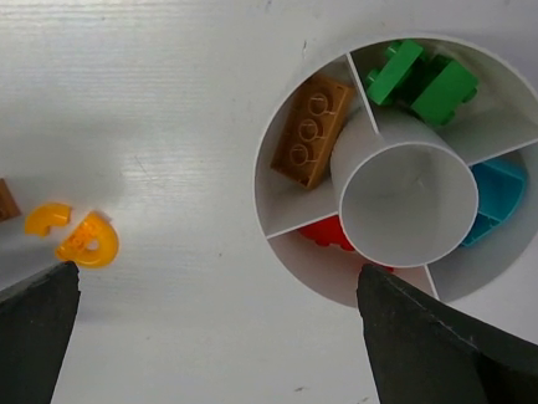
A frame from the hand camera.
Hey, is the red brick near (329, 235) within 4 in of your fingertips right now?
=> no
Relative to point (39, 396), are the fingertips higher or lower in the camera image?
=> higher
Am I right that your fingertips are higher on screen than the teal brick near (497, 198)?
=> no
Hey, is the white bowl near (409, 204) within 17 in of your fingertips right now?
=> yes
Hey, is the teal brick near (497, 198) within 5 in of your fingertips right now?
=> no
